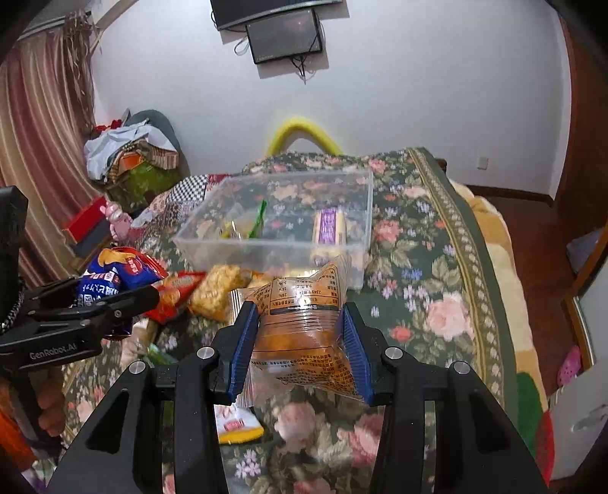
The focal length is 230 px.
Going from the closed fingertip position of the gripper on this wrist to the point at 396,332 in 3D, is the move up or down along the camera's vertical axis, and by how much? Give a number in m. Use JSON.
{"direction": "down", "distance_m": 0.043}

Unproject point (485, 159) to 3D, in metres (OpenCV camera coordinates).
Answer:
(1.287, -0.637, 1.125)

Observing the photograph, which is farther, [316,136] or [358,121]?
[316,136]

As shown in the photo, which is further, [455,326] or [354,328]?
[455,326]

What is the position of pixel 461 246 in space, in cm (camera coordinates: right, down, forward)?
(22.0, -0.8, 26.1)

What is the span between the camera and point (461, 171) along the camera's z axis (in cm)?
125.7

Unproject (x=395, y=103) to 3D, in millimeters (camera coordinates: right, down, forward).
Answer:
(573, -866, 1078)

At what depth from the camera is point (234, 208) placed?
0.417m

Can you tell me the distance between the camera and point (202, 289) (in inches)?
10.88

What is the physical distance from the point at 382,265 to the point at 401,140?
1301 millimetres

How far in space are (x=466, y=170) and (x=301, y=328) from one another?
1726 millimetres

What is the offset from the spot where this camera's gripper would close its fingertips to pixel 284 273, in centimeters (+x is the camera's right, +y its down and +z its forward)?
(-1.7, -1.2, 15.3)

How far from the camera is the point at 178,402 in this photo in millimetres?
51

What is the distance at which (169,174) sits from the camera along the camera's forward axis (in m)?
1.455

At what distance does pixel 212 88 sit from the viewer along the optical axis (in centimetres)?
117.9

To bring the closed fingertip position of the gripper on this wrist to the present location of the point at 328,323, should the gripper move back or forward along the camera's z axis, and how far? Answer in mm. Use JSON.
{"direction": "back", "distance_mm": 20}

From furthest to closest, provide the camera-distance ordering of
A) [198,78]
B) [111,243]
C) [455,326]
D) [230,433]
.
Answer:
[198,78]
[111,243]
[455,326]
[230,433]

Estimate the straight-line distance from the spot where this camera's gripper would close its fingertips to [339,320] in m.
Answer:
0.027

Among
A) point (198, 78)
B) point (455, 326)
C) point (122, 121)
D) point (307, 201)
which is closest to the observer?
point (455, 326)

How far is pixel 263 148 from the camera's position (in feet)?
4.738

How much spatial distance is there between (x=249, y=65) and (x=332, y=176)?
128.5cm

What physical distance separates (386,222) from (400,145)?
3.987 ft

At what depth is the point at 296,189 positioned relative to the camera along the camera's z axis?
37.3 cm

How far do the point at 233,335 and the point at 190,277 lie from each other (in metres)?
0.261

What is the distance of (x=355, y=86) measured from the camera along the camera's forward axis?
3.497 ft

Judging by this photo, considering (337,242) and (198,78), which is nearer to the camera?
(337,242)

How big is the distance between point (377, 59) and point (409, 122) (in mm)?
433
